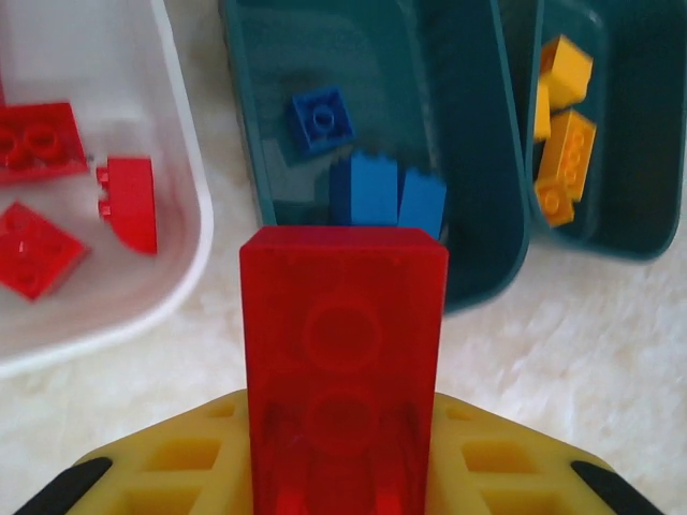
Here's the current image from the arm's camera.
So is the surface at (x=84, y=428) further from the camera than 10 centimetres, would you say?

Yes.

the depth at the surface at (x=279, y=305)? Round it.

6 centimetres.

Quick one: depth of the surface at (x=604, y=433)? Round it.

38 centimetres.

Please determine how far apart the surface at (x=120, y=31) and the surface at (x=620, y=416) are. Round it.

49 centimetres.

Which of the surface at (x=120, y=31) and the surface at (x=428, y=292) is at the front, depth-wise?

The surface at (x=428, y=292).

How far would I have to move to get from the surface at (x=84, y=428) to the surface at (x=279, y=305) in a straight line? Round it.

21 centimetres.

Which would the camera see as farther away: the surface at (x=552, y=190) or the surface at (x=620, y=416)?

The surface at (x=620, y=416).

